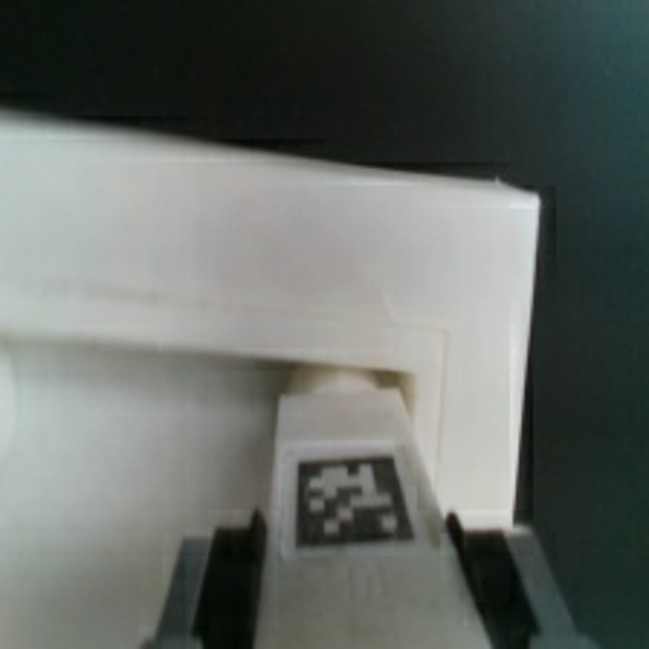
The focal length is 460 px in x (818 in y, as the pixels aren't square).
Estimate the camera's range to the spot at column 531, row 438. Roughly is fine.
About 15 cm
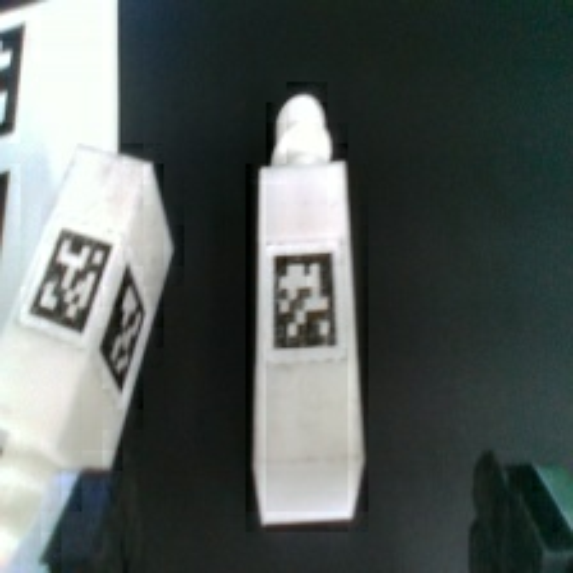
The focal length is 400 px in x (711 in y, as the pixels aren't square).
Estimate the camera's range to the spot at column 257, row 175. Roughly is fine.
About 19 cm
